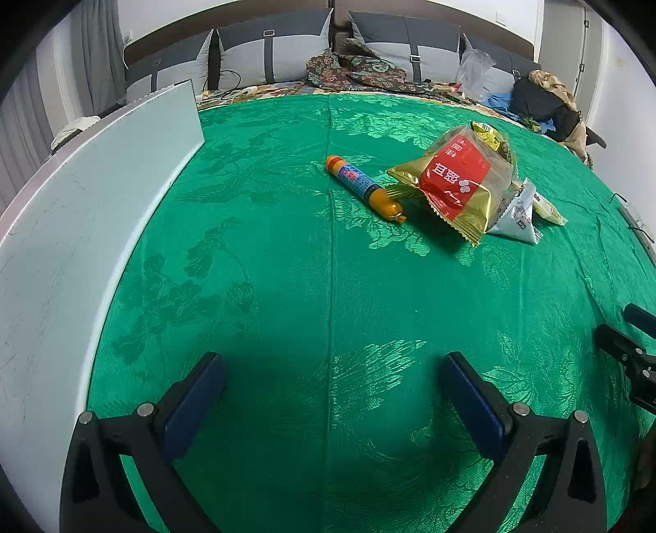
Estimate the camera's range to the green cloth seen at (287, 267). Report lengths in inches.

5.8 in

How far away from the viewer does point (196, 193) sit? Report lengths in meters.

0.202 m

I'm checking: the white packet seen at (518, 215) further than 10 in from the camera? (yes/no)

no

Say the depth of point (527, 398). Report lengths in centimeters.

9.5 cm

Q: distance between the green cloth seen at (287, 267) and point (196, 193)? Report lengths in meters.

0.135 m

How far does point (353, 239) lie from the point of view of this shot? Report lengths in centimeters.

16.1 cm

